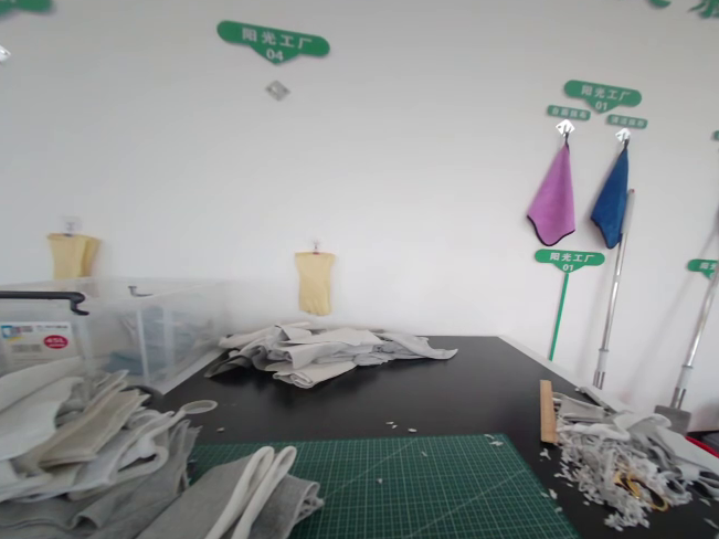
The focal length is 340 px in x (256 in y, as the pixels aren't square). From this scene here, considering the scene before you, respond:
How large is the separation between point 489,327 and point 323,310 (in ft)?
2.298

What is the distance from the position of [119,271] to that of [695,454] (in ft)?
5.453

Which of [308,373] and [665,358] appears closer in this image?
[308,373]

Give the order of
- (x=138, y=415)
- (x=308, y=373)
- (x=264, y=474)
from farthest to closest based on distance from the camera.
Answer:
(x=308, y=373), (x=138, y=415), (x=264, y=474)

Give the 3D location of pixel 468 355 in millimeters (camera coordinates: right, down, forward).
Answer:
(369, 385, 1071)

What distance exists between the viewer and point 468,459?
0.464 meters

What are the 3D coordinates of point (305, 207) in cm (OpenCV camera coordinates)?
(-16.9, -27.2, 127.0)

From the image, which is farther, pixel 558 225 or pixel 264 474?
pixel 558 225

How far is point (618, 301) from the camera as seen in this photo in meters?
1.308

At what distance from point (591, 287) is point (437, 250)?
28.72 inches

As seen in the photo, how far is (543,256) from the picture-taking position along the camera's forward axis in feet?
4.290

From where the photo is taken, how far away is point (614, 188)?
4.101 ft

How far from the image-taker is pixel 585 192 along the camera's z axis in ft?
4.096

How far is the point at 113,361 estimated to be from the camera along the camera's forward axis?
3.089 feet

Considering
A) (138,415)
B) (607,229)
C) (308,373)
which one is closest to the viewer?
(138,415)

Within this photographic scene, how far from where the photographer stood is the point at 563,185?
1241 millimetres

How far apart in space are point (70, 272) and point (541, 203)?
69.30 inches

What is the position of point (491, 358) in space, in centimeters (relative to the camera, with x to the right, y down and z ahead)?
(45.0, 40.2, 106.0)

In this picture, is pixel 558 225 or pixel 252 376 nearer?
pixel 252 376

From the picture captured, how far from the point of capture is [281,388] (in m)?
0.882

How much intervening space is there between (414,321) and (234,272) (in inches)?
27.44

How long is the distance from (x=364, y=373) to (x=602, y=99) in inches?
60.57

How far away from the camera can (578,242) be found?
4.206ft
